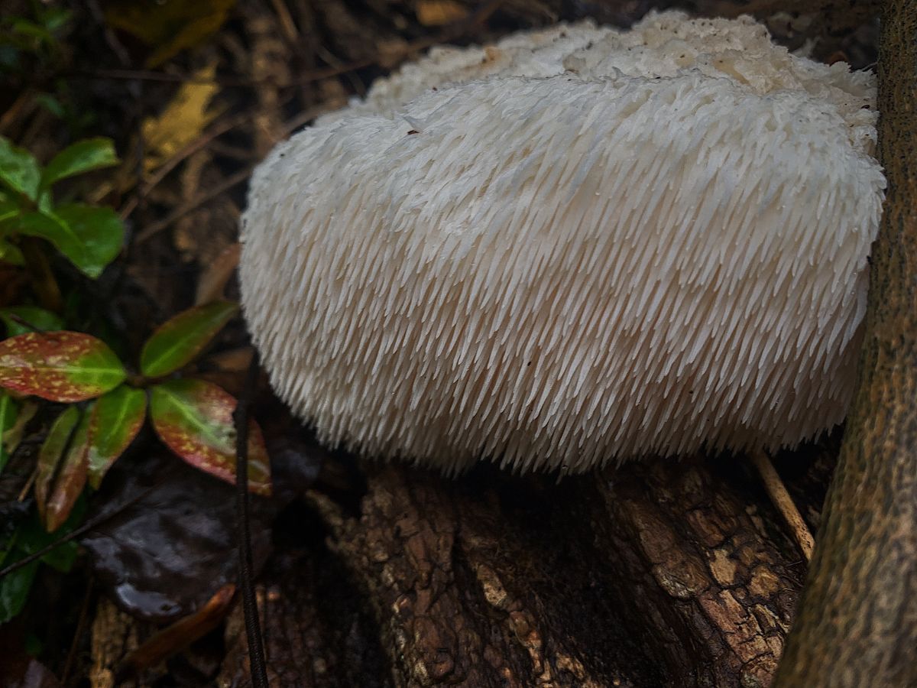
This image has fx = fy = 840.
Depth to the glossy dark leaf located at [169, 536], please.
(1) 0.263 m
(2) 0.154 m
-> 1
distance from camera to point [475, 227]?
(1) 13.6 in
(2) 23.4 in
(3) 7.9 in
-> 3
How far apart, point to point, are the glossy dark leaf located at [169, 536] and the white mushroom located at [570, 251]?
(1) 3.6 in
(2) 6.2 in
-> 2
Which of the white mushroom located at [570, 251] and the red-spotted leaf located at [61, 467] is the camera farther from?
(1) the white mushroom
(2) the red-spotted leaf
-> 2
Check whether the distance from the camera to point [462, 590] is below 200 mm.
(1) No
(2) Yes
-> 1
